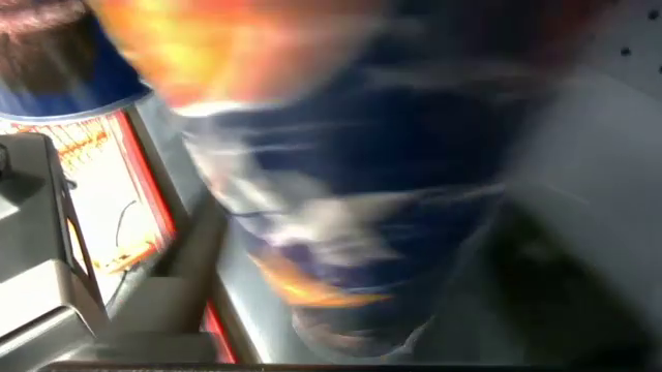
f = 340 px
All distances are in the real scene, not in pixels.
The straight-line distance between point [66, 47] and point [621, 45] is 12 inches.
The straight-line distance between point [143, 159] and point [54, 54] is 5 inches.
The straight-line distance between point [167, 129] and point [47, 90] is 5 inches.
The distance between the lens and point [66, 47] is 4 inches.
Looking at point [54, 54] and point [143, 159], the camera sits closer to point [54, 54].
